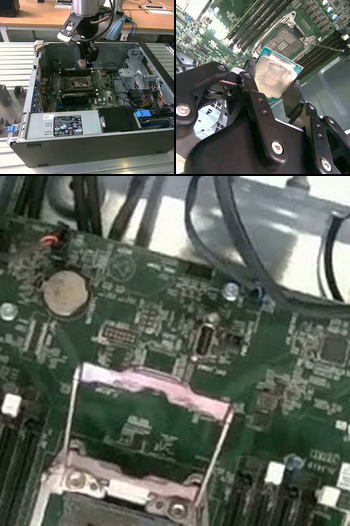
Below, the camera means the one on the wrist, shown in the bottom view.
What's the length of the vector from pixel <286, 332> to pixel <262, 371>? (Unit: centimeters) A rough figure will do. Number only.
2
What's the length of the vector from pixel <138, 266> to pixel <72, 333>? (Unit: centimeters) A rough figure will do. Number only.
4
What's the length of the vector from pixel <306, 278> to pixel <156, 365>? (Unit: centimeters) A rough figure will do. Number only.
8
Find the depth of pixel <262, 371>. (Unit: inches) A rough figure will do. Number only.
12
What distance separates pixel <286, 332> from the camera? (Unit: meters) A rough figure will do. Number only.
0.29
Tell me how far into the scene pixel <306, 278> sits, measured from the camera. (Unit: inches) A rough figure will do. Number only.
12
